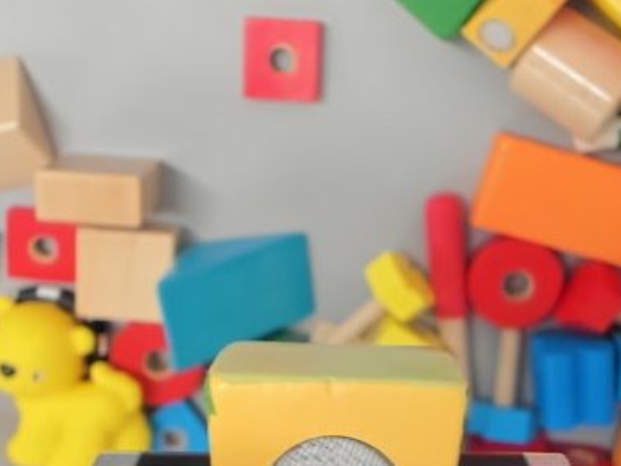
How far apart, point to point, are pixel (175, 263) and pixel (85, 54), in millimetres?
106 millimetres
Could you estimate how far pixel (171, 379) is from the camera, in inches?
16.3 inches
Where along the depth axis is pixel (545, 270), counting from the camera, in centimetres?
39.4 centimetres
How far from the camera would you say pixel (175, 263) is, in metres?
0.386 metres
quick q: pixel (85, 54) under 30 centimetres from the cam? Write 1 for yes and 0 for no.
0
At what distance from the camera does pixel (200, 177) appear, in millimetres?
407 millimetres
